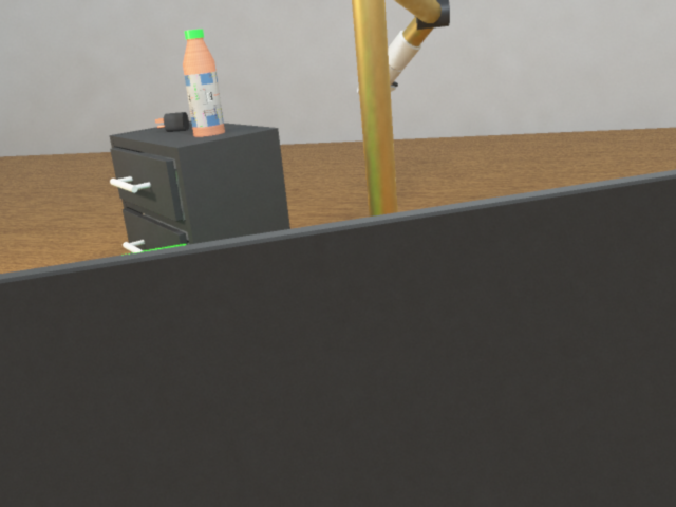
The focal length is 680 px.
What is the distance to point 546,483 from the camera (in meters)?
0.259

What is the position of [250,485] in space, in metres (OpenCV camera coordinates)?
(-0.030, 0.080, 0.232)

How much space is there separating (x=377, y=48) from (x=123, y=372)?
80.5cm

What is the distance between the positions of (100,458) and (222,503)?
1.75 inches

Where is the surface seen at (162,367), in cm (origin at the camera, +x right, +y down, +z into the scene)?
(-5.6, 3.6, 21.2)

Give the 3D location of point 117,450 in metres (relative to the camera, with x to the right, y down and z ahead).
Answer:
(-0.072, 0.064, 0.217)

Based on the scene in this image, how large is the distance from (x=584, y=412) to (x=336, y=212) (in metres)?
1.750

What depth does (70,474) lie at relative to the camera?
0.709ft

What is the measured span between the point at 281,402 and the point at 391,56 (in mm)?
1314

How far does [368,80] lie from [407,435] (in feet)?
2.570

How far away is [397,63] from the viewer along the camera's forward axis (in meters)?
1.451

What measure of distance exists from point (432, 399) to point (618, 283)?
0.248 feet

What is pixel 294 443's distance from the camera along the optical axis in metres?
0.231

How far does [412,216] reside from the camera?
21.7 centimetres

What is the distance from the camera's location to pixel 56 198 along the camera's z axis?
2.638 m

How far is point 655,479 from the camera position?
26.9 centimetres

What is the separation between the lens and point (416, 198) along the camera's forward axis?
2065mm

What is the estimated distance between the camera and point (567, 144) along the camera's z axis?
262.3cm
